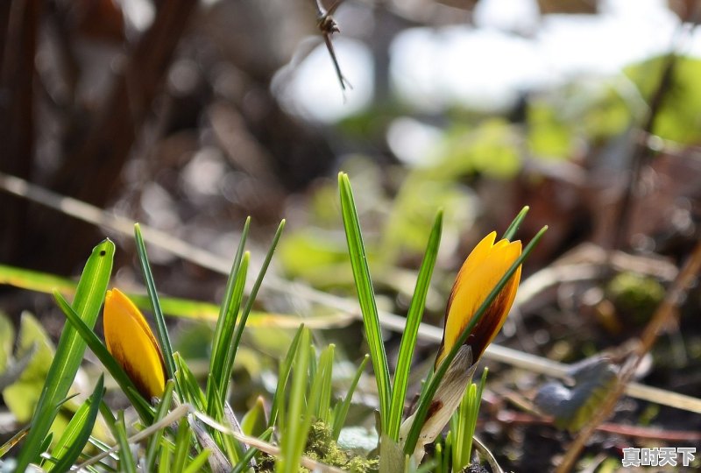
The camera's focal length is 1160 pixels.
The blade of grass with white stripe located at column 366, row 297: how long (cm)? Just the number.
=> 8
